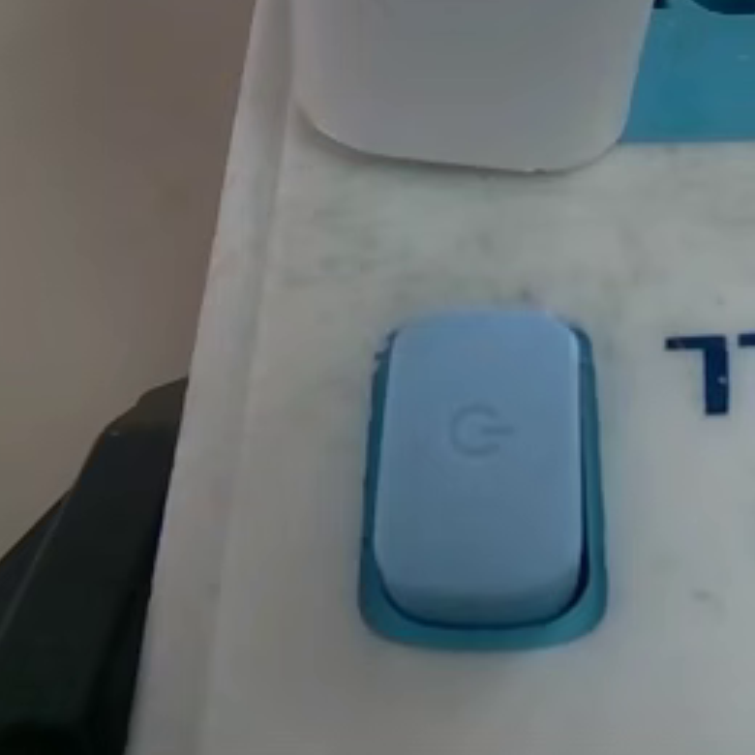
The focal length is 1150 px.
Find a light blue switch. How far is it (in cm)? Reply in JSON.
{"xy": [477, 506], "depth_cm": 6.3}
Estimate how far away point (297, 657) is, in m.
0.061
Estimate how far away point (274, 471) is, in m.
0.068
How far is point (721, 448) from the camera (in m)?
0.067
